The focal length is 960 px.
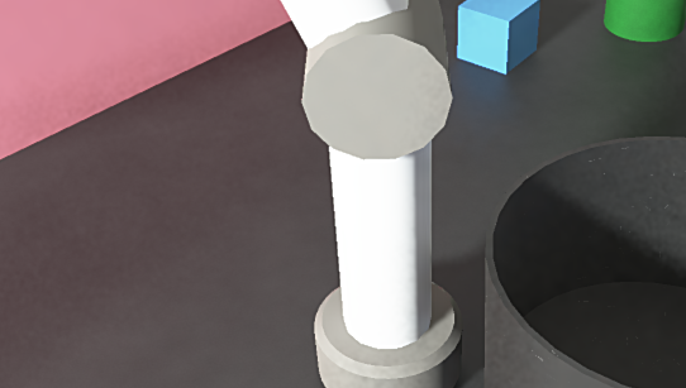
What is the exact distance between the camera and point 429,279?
0.440 meters

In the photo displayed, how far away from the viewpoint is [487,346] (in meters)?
0.425

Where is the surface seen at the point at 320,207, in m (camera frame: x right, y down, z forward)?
(-0.014, 0.009, 0.589)

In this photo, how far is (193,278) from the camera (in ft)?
1.788

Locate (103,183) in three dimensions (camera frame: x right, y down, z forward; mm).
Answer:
(-155, -6, 622)

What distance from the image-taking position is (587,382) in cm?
35.1

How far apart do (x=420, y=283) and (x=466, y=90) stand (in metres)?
0.283

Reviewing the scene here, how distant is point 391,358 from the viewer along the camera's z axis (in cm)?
44.2

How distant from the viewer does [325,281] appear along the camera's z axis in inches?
21.13

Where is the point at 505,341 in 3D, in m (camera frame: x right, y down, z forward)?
(0.066, 0.060, 0.391)

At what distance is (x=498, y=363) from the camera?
409mm

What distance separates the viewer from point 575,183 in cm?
46.9

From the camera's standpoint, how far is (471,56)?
71.1 cm
